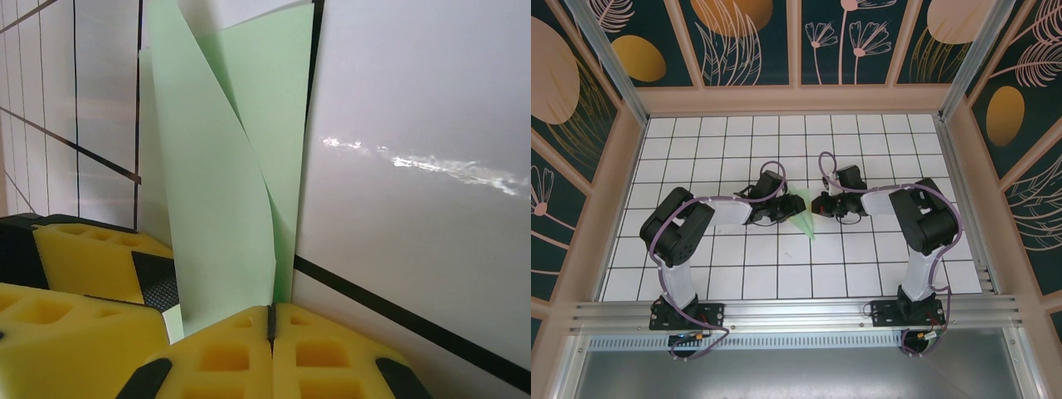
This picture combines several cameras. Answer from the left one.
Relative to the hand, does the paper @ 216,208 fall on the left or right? left
